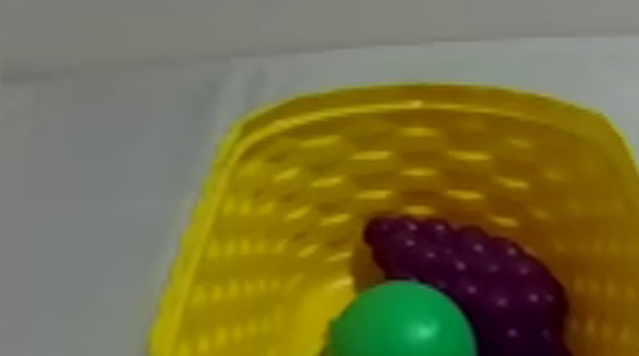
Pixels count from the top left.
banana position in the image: Not found.
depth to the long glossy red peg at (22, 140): Can't see any long glossy red peg.
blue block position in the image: Can't see any blue block.
